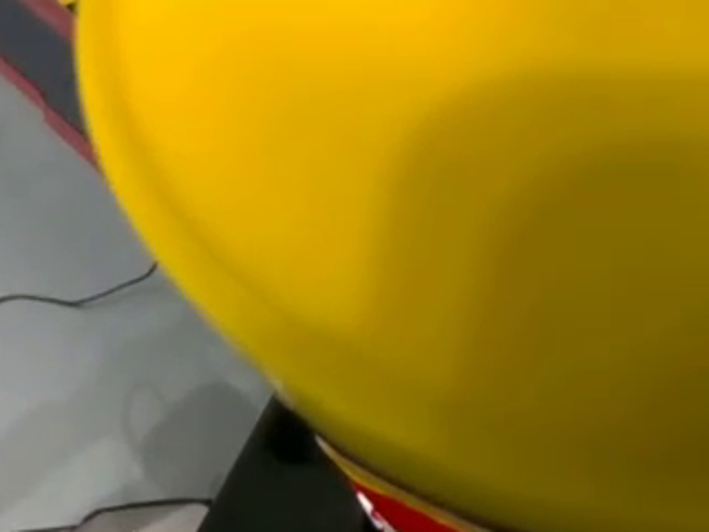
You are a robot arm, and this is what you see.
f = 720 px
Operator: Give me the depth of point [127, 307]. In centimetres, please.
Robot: approximately 137 cm
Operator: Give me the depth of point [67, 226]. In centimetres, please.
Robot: approximately 145 cm
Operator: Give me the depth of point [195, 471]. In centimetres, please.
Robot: approximately 123 cm
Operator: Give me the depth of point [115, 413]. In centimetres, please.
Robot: approximately 130 cm
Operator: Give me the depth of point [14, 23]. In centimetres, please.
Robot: approximately 152 cm
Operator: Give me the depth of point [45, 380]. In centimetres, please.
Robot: approximately 135 cm
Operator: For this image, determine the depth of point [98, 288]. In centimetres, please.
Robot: approximately 139 cm
